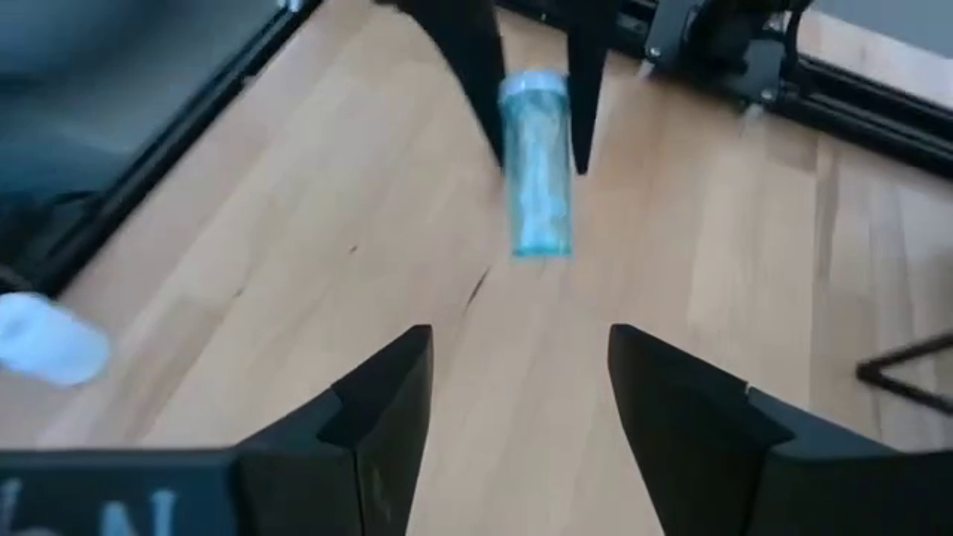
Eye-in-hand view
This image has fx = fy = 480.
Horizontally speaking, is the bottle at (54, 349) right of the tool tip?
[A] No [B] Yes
[A] No
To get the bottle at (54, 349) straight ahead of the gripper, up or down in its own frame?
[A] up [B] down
[B] down
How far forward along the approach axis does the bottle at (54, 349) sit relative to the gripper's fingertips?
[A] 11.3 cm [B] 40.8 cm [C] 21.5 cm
[A] 11.3 cm
